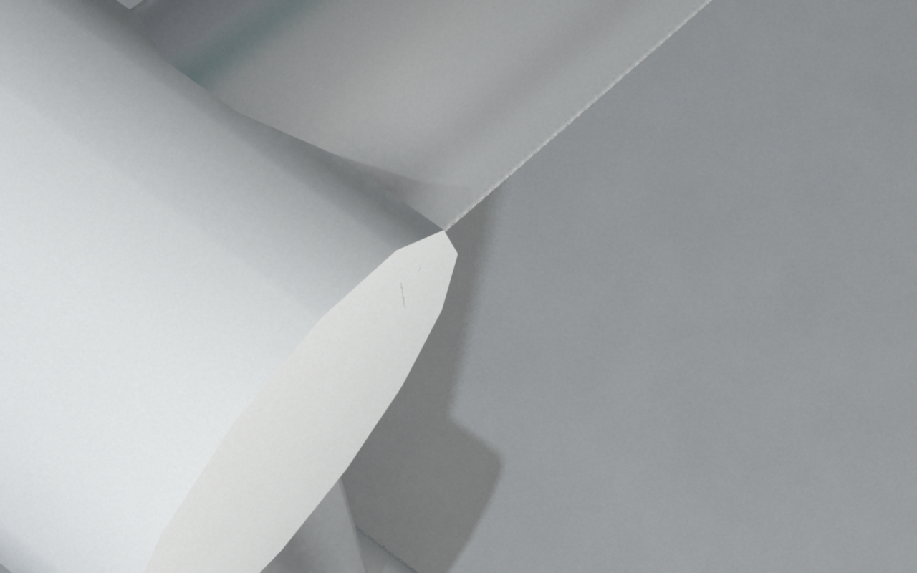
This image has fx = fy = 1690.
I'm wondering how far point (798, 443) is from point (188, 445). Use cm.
72.8 centimeters
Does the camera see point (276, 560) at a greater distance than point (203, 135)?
yes
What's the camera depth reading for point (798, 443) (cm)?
94.8 centimeters
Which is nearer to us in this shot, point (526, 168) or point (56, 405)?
point (56, 405)
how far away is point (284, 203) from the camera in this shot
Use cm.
27.9 centimeters
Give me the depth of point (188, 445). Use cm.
26.0 centimeters
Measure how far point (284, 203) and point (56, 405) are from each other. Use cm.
4.9 centimeters
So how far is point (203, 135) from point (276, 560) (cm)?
17.4 centimeters
